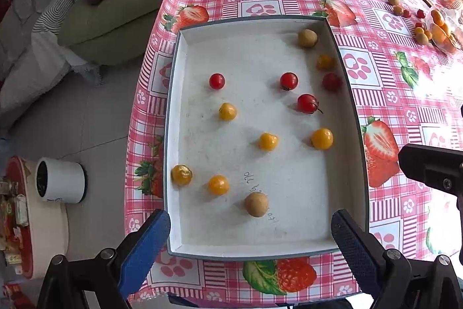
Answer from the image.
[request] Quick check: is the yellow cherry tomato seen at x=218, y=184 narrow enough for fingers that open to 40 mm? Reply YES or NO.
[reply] YES
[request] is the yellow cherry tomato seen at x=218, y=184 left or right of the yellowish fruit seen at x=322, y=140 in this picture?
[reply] Left
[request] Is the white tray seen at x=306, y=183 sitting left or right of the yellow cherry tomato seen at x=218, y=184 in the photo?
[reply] Right
